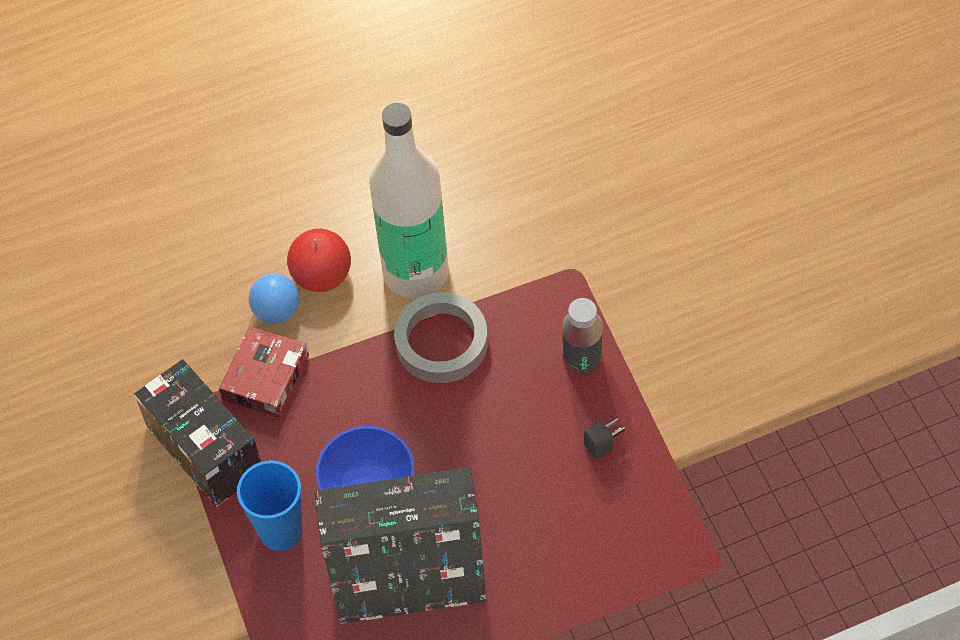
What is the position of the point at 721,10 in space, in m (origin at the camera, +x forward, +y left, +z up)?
(2.549, -0.297, 0.381)

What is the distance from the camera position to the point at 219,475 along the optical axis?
86.03 inches

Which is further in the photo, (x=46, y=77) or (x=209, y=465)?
(x=46, y=77)

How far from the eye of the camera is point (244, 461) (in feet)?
7.225

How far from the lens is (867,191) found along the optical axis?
240.5cm

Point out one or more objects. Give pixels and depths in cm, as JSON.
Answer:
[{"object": "box", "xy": [264, 371], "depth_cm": 228.2}]

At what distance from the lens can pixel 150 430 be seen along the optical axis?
89.61 inches

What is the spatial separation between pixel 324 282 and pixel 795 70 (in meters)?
0.637

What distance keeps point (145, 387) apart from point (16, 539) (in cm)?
21.4

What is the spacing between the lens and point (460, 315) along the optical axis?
233.4 centimetres

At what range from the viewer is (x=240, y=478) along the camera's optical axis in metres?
2.133

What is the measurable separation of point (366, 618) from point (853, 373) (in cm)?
60.1

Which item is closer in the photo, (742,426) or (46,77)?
(742,426)

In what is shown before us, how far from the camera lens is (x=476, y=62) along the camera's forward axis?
2.522 meters

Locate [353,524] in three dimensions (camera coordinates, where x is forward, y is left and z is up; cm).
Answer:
(199.2, 12.2, -19.7)

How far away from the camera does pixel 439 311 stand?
2339 millimetres

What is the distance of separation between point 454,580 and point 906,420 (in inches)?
44.23

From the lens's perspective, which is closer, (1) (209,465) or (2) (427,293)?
(1) (209,465)
